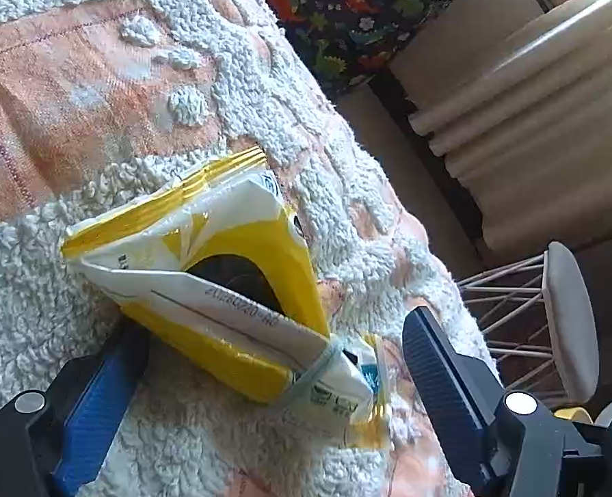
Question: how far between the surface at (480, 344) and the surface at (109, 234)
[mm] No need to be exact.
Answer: 235 millimetres.

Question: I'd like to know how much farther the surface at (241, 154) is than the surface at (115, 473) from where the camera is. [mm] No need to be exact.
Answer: 45 millimetres.

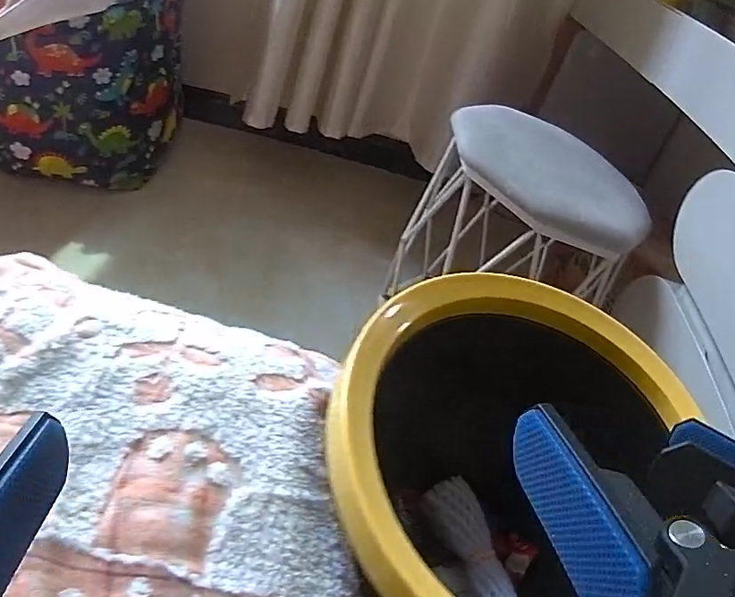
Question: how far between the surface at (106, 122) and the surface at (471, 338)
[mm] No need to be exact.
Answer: 892 millimetres.

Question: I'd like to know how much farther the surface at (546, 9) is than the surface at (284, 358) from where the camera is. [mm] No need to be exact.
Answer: 767 millimetres.

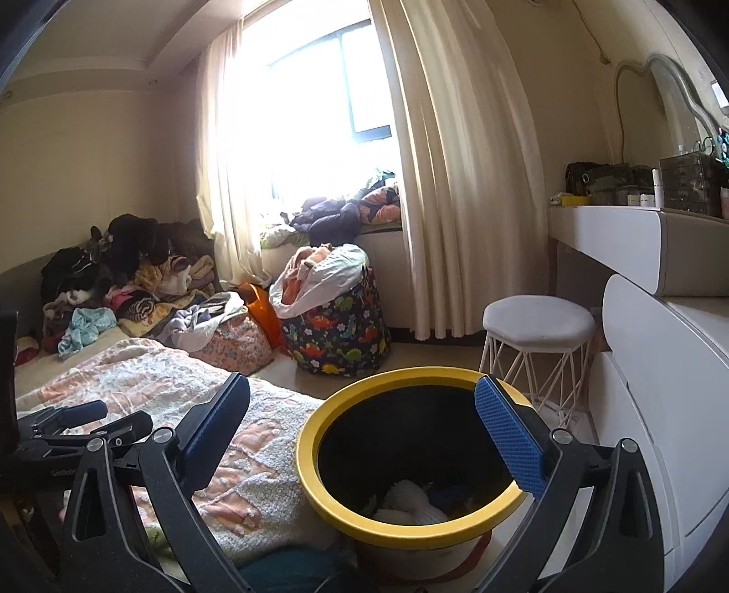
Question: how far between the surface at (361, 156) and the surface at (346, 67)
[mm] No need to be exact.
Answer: 918 millimetres.

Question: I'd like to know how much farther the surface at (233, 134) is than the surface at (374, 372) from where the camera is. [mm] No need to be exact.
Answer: 203 millimetres.

